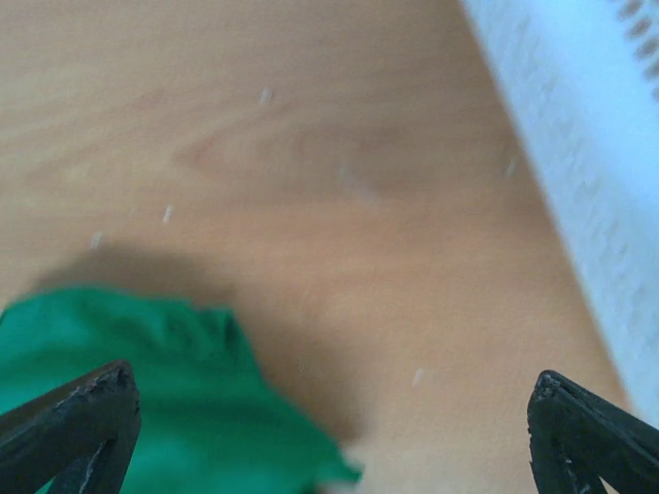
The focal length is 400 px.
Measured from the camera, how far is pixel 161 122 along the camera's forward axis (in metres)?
0.18

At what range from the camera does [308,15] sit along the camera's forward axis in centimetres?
18.3

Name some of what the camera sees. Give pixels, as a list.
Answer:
- white mesh basket (587, 154)

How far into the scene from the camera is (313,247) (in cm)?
17.7

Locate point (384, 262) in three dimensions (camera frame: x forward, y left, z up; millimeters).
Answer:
(175, -24, -8)

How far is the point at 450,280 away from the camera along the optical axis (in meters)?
0.17

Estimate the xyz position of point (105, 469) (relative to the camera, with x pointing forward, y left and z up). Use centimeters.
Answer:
(8.2, 4.6, -4.6)

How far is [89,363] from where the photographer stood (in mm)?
140

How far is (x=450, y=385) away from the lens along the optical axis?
172 millimetres

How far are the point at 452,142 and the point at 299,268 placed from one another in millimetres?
87

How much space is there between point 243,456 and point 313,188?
108 millimetres

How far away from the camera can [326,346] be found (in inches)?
6.87

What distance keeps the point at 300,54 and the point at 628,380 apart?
19.8cm

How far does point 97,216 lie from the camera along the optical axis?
0.597ft

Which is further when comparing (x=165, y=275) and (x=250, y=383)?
(x=165, y=275)

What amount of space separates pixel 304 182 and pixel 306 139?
0.064 ft
